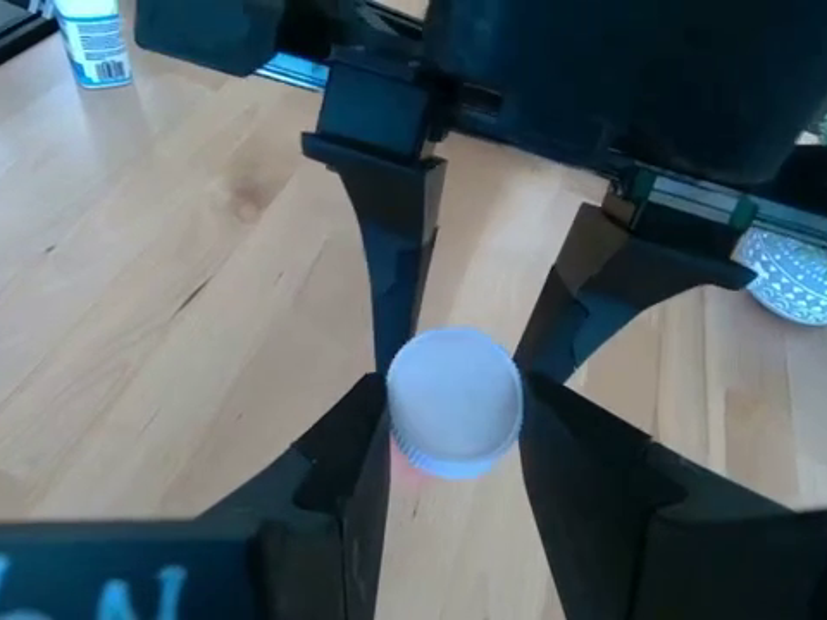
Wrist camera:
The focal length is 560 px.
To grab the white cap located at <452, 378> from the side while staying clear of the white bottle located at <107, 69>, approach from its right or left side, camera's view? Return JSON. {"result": "right"}
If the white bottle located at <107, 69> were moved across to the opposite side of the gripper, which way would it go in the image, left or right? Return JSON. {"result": "right"}
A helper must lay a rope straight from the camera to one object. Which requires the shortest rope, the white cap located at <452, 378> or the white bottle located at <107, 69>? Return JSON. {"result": "the white cap"}
